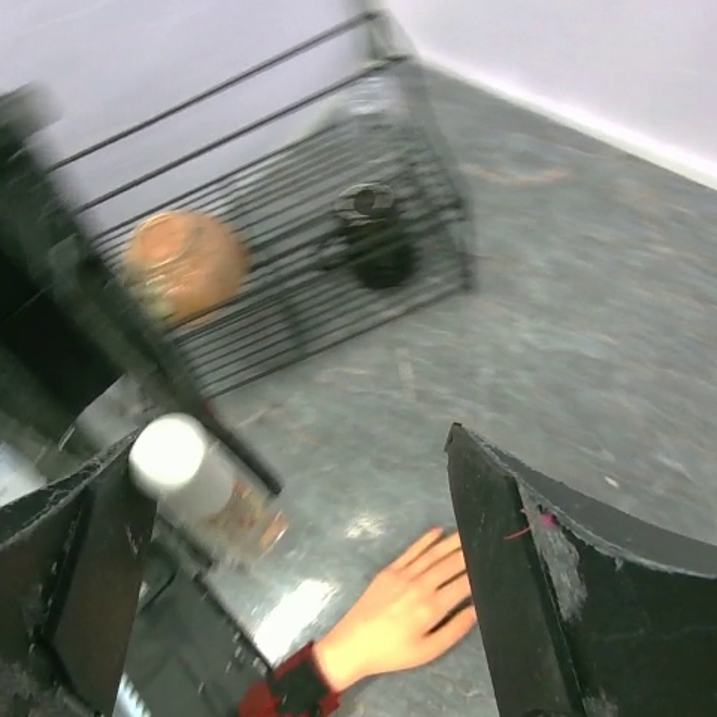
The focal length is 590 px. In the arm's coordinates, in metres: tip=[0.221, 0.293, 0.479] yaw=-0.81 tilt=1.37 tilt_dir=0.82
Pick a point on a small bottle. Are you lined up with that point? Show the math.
Small bottle: at (181, 466)
Going straight down, the gripper lands at: (442, 606)
Offset right in the image ≈ -0.018 m
Offset up in the image ≈ -0.015 m (measured in the arm's xy plane; from this camera angle, the point appears above the landing spot)
Image right, in the arm's axes = (cos(yaw), sin(yaw)) = (cos(-0.81), sin(-0.81)) = (0.689, -0.724)
Image up, in the arm's axes = (-sin(yaw), cos(yaw)) = (0.724, 0.689)
Move = offset right · image right + offset up · image up = -0.018 · (0.689, -0.724) + (-0.015) · (0.724, 0.689) = (-0.023, 0.003) m
New position = tip + move = (0.221, 0.293) + (-0.023, 0.003) = (0.198, 0.296) m
Distance to move = √((-0.023)² + 0.003²) = 0.023 m
Lined up (within 0.02 m)? 0.023 ≥ 0.02, so no
